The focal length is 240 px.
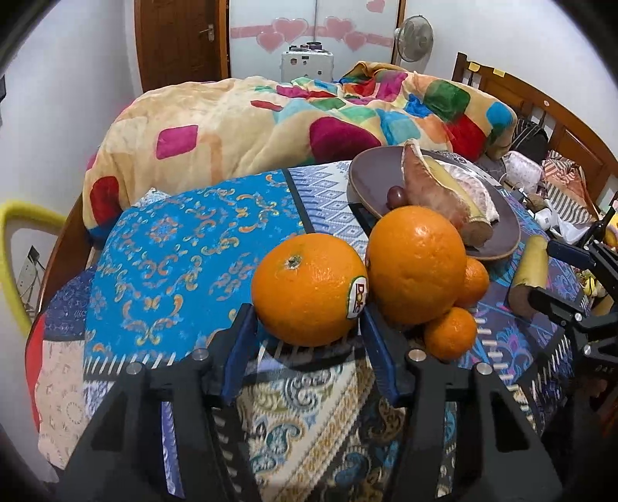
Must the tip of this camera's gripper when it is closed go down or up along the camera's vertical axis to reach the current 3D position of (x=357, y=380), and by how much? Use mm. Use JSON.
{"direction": "down", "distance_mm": 37}

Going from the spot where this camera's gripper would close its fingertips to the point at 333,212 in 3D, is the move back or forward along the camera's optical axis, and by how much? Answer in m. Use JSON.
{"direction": "forward", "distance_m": 0.078}

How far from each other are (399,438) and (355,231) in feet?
0.509

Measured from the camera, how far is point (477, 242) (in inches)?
6.46

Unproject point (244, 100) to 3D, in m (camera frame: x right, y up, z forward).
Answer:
(-0.169, 0.383, 0.510)

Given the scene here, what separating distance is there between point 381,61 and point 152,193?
2205 millimetres

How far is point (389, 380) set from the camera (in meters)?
0.067

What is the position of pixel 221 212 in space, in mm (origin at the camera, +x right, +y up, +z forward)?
(-80, 33, 203)

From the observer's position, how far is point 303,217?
203 millimetres

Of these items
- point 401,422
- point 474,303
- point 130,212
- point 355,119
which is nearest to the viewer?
point 401,422

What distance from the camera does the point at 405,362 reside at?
0.071 metres

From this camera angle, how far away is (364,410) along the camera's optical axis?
102mm

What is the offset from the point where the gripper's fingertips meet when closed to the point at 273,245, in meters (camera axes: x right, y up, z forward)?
(-0.028, 0.037, 0.050)

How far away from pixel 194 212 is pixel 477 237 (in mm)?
251

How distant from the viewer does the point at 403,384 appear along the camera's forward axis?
0.207 feet

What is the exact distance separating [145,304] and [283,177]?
184mm

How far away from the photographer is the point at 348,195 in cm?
22.5

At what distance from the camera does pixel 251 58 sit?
137.1cm

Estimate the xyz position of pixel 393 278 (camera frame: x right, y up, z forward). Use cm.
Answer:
(4.0, -1.4, 10.7)

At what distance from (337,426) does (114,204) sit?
0.560 meters

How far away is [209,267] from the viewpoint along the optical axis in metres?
0.164

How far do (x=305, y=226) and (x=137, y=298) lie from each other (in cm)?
14.8

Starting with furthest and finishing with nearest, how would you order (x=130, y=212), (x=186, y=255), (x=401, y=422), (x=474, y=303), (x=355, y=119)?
1. (x=355, y=119)
2. (x=130, y=212)
3. (x=186, y=255)
4. (x=474, y=303)
5. (x=401, y=422)

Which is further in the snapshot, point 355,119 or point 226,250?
point 355,119

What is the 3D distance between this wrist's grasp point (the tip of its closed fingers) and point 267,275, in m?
0.036

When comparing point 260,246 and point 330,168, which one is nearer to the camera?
point 260,246

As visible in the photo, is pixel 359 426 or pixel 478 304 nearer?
pixel 359 426
